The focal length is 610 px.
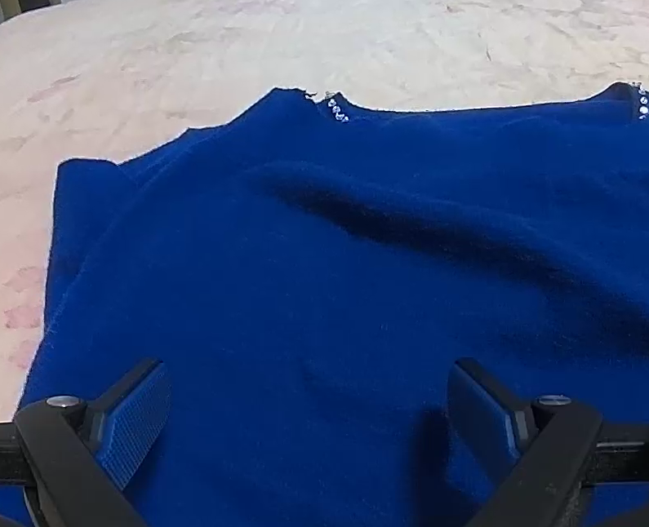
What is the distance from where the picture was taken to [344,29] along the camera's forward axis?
482 millimetres

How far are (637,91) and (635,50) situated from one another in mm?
129

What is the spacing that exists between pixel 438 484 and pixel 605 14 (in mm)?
500

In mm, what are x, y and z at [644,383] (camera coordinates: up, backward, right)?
(-41, -178, 105)

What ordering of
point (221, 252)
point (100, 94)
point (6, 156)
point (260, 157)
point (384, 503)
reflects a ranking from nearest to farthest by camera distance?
point (384, 503)
point (221, 252)
point (260, 157)
point (6, 156)
point (100, 94)

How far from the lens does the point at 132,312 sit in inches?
8.10

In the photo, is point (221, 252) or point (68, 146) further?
point (68, 146)

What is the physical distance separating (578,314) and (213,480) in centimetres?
12.5

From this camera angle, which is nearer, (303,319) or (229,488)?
(229,488)

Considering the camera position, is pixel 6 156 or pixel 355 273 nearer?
pixel 355 273

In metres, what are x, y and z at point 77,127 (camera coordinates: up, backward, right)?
(0.089, -0.374, -0.164)

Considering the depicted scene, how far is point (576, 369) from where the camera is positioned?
0.183 m

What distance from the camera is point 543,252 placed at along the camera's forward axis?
0.197 metres

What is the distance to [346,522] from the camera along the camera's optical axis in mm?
155

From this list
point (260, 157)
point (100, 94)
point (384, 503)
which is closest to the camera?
point (384, 503)

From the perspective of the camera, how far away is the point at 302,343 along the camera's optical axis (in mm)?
200

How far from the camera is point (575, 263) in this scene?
192mm

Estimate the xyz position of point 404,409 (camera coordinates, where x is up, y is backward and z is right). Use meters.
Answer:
(-0.045, -0.181, 0.024)

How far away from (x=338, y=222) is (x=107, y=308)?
95 mm

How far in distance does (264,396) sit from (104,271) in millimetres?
81

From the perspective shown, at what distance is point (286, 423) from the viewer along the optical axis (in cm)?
17.9

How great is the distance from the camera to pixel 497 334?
19.4 cm

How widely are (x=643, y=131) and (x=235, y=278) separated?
23.8cm
